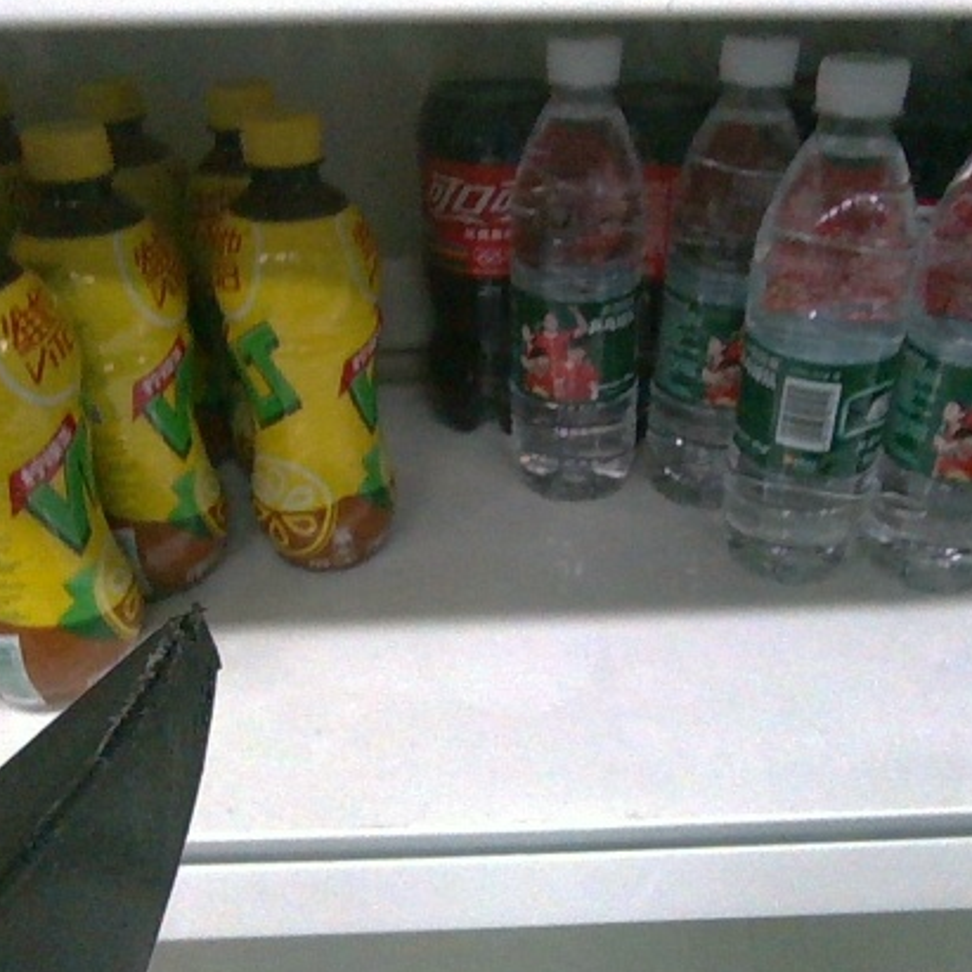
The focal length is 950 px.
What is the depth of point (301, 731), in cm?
36.1
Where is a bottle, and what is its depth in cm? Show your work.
Location: (831, 275)
Opposite edges: (789, 579), (861, 54)
Span in pixels = sqrt((861 - 789)^2 + (579 - 54)^2) = 530 px
Actual span ≈ 22.3 cm
Depth = focal length * actual span / span in pixels = 950 * 22.3 / 530 = 40.0 cm
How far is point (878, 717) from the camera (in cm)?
36.8
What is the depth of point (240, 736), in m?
0.36
